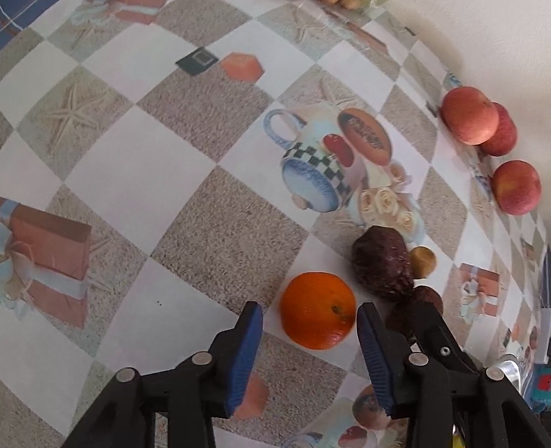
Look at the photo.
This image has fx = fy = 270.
(1) Report the depth value at the spot at [300, 155]. I need it in inches. Tell me briefly.
Solution: I'd estimate 6.4 inches.
(2) I want to know how far the dark fruit seen at [383, 265] is from the camera. I need it in inches. Tell me briefly.
Solution: About 5.3 inches.
(3) Need to know the nearer one: the orange seen at [318, 310] or the spot at [417, 218]. Tell me briefly.
Solution: The orange seen at [318, 310].
(4) whats closer to the camera the spot at [327, 13] or the spot at [188, 69]
Tell me briefly.
Solution: Should be the spot at [188, 69].
(5) Estimate, in the real 3D scene, the distance from the dark fruit seen at [383, 265] to the orange seen at [318, 310]. I need it in inches. Tell me briefly.
Solution: Looks like 1.8 inches.
